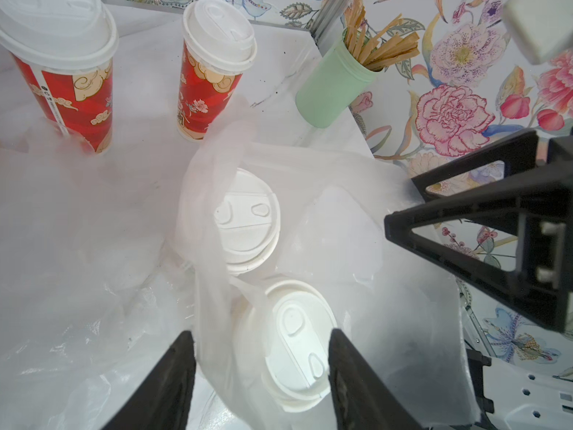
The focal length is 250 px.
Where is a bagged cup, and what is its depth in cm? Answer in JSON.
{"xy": [58, 31], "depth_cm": 19.1}
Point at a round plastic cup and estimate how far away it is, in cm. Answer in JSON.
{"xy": [219, 54], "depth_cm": 26.5}
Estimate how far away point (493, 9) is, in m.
0.45
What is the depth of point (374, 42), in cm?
41.9
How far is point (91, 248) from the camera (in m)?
0.30
